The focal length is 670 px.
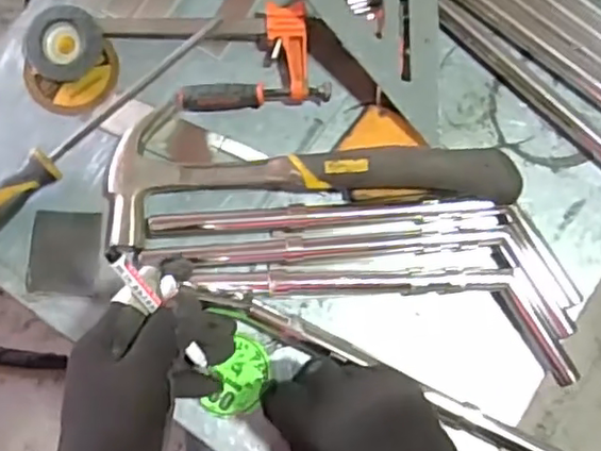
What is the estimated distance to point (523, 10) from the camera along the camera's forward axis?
631mm

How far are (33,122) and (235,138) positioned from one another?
0.179 metres

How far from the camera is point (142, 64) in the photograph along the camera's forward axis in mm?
594

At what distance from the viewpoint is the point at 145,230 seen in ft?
1.802

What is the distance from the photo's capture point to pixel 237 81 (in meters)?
0.604

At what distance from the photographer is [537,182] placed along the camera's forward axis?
0.601 m

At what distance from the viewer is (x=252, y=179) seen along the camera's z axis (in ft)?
1.828

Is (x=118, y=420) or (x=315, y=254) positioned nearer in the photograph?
(x=118, y=420)

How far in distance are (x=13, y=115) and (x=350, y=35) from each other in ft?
0.992

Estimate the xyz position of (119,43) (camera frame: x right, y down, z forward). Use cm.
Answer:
(-16.2, -16.3, 59.6)

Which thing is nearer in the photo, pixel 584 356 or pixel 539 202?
pixel 539 202

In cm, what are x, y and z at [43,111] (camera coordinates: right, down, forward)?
(-22.8, -10.1, 58.5)

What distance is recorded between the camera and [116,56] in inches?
23.47

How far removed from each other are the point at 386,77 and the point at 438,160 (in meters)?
0.087

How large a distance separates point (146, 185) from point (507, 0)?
37.0 cm

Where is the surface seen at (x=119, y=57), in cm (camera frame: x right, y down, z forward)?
(-16.2, -15.0, 59.6)

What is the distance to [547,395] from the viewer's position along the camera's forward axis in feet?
5.058

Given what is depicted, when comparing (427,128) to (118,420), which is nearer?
(118,420)

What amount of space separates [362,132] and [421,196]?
7.4 centimetres

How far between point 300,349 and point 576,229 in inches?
10.28

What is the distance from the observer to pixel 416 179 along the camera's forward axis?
55.1cm

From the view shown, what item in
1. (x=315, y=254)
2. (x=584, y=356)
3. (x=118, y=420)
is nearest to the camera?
(x=118, y=420)

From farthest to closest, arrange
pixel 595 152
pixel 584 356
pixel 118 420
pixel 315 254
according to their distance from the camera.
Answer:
pixel 584 356 → pixel 595 152 → pixel 315 254 → pixel 118 420
